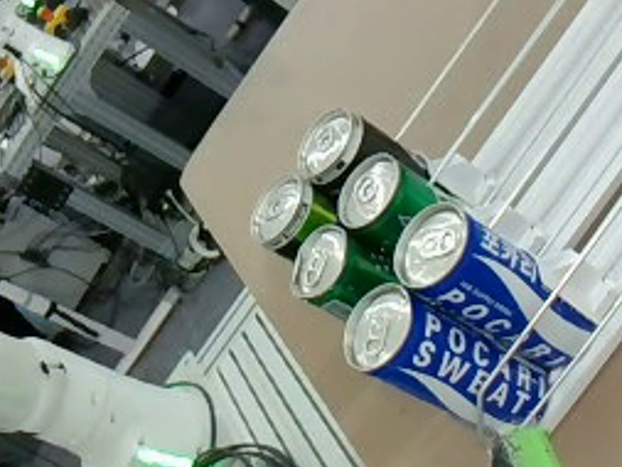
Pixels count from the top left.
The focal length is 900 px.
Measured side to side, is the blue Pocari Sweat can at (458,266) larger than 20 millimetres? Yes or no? yes
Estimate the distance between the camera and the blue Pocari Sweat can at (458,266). 468 millimetres
